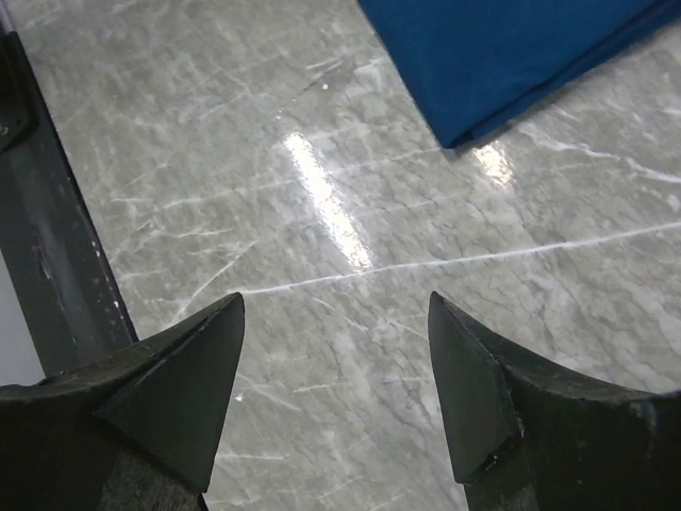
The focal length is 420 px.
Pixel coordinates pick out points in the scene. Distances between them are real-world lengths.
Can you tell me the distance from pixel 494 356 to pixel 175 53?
382 millimetres

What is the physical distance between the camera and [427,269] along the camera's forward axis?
0.903 feet

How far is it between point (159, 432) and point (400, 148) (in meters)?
0.239

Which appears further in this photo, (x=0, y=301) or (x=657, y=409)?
(x=0, y=301)

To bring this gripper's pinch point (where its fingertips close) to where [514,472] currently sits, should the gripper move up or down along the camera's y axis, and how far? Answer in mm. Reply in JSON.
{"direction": "down", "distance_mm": 19}

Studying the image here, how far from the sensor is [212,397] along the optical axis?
0.114 metres

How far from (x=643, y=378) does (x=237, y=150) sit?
312mm

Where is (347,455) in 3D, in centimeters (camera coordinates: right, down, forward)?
(-0.1, 14.1, 29.2)

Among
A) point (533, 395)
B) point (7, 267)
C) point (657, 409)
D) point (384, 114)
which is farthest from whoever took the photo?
point (7, 267)

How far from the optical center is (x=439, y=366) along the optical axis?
127mm

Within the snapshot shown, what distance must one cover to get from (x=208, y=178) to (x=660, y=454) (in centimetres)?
34.6

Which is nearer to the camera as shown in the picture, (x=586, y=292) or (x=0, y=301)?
(x=586, y=292)

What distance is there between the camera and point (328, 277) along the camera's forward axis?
11.85 inches

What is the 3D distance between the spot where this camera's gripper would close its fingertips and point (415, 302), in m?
0.138

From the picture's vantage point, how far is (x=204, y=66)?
1.143ft

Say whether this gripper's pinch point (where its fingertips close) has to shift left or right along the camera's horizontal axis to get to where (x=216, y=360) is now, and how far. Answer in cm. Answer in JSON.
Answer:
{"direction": "left", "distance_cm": 3.2}

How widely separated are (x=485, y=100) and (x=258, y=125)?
0.563ft

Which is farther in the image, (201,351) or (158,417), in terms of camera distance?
(201,351)

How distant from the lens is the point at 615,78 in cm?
23.8

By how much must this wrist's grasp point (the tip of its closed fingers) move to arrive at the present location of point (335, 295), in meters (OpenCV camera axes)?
(-0.004, 0.011, 0.149)

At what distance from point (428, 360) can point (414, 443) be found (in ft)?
0.184

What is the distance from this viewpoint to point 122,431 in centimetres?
7.1

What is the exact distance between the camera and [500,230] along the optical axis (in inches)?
10.20

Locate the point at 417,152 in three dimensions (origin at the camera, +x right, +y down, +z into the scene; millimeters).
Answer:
(46, -67, 280)

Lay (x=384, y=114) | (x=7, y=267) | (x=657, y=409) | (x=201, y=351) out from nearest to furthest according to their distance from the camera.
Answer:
(x=657, y=409)
(x=201, y=351)
(x=384, y=114)
(x=7, y=267)

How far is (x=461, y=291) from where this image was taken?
267 millimetres

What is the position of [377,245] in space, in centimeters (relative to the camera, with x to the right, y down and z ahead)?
(1.9, -0.6, 28.8)
